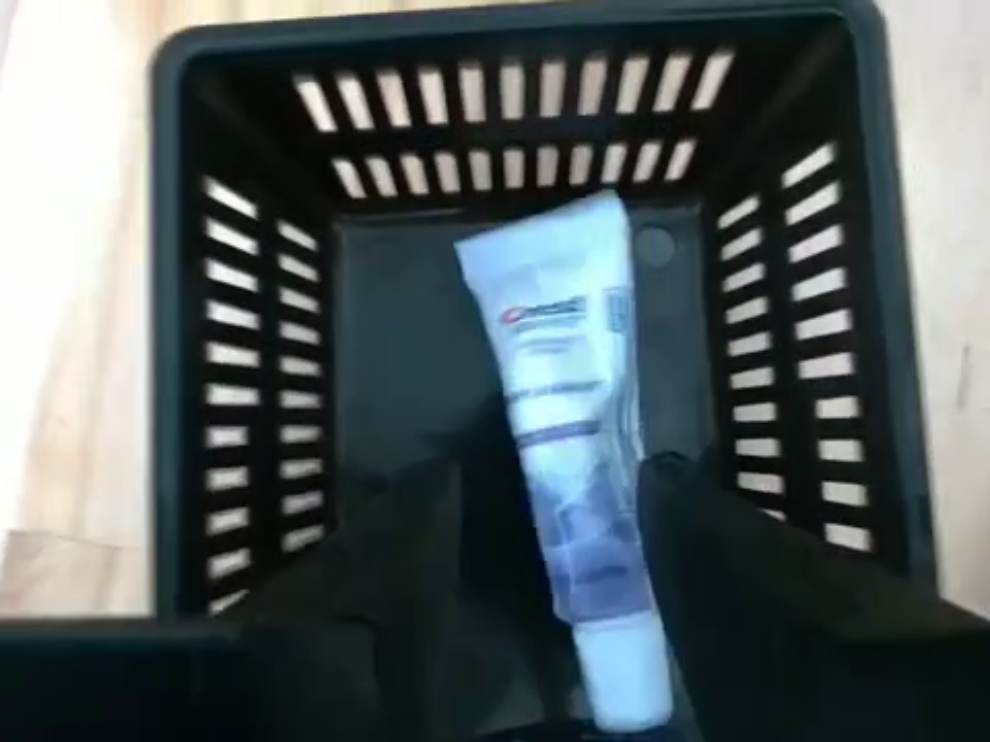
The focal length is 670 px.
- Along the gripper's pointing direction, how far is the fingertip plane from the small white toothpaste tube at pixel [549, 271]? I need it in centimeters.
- 3.6 cm
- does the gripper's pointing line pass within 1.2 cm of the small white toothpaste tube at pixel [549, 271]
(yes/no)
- no
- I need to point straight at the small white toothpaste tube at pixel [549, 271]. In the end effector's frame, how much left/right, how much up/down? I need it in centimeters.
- right: 0.1 cm, up: 3.0 cm
